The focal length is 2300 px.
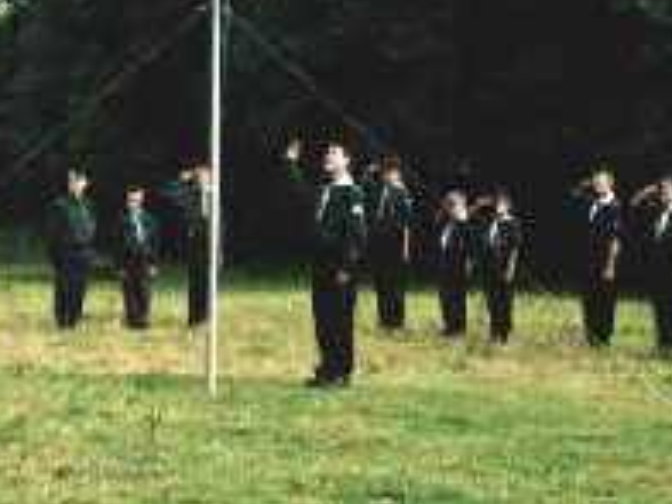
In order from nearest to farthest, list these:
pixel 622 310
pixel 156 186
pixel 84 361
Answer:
1. pixel 84 361
2. pixel 622 310
3. pixel 156 186

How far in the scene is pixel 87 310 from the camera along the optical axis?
3388 centimetres

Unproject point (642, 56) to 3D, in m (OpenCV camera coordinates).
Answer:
(5.15, -3.30, 39.36)

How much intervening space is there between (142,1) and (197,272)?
2245 centimetres

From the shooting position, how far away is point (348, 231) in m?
20.8

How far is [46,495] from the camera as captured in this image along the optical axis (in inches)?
560

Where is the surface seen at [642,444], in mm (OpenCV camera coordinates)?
(2299, 1443, 17674)

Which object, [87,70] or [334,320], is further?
[87,70]

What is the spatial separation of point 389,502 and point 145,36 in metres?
39.0

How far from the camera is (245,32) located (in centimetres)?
4760

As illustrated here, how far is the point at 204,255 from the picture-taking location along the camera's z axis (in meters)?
31.8

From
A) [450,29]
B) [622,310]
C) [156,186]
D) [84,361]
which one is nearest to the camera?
[84,361]

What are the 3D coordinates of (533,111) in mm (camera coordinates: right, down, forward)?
(3651, -2620, 43263)

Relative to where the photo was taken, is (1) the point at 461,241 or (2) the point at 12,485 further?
(1) the point at 461,241

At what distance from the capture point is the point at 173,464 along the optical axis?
619 inches

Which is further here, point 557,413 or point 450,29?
point 450,29

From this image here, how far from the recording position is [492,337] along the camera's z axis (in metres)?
28.6

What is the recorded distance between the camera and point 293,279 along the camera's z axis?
1754 inches

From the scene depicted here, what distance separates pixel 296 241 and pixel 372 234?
88.4 feet

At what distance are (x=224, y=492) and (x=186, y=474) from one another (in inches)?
29.9

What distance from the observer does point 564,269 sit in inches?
1759

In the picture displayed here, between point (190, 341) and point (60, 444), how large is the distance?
1116 cm

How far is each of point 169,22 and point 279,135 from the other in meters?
6.65
